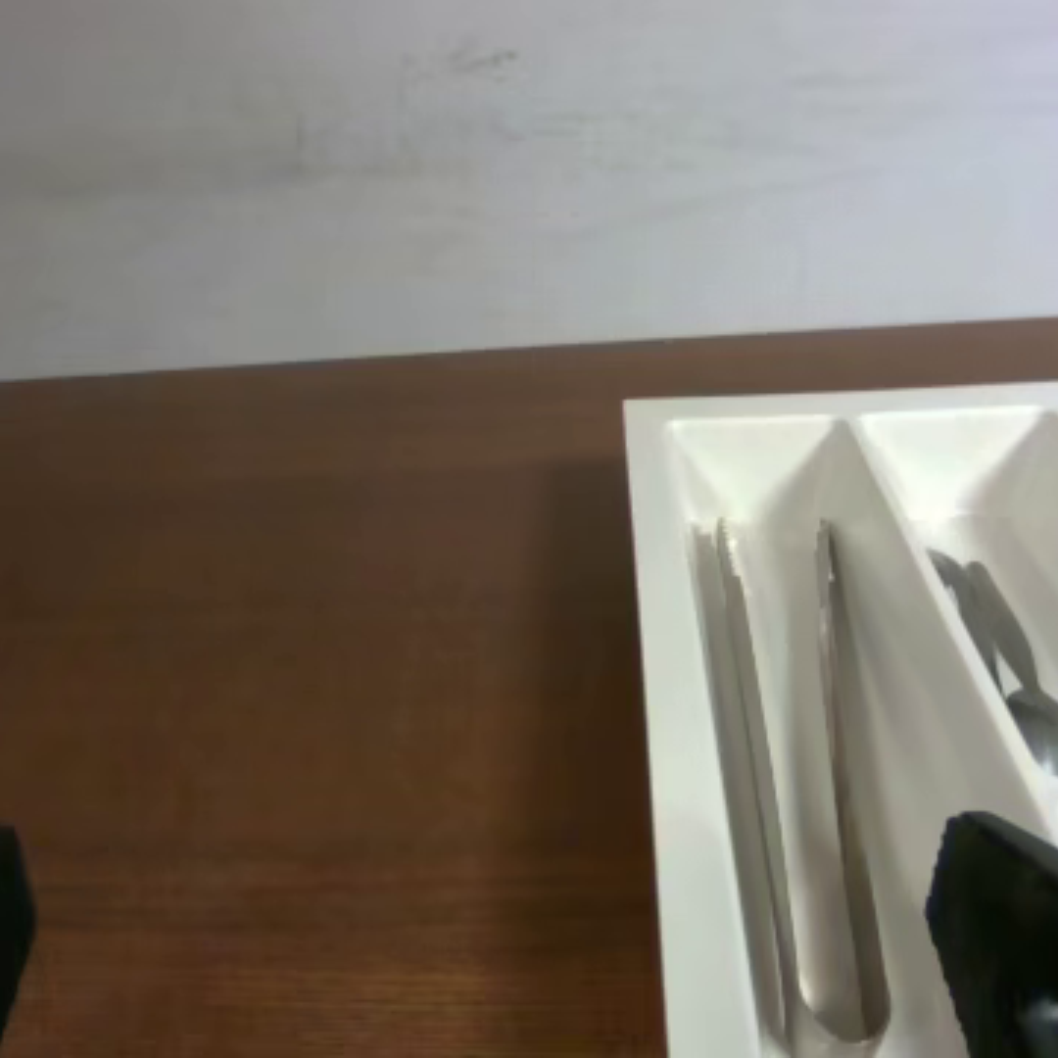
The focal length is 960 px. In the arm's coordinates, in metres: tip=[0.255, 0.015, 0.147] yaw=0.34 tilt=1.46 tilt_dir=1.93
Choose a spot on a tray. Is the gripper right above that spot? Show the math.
Tray: at (677, 733)
Going straight down, the gripper lands: below the picture
Offset right in the picture ≈ 0.041 m
Offset up in the picture ≈ 0.125 m
Picture right, in the arm's axes = (cos(yaw), sin(yaw)) = (cos(0.34), sin(0.34)) = (0.943, 0.333)
Picture up, in the arm's axes = (-sin(yaw), cos(yaw)) = (-0.333, 0.943)
Move = offset right × picture right + offset up × picture up = 0.041 × (0.943, 0.333) + 0.125 × (-0.333, 0.943) = (-0.003, 0.132) m
New position = tip + move = (0.255, 0.015) + (-0.003, 0.132) = (0.252, 0.147) m
Length of the move = √((-0.003)² + 0.132²) = 0.132 m
Lined up (within 0.02 m)? 0.132 ≥ 0.02, so no
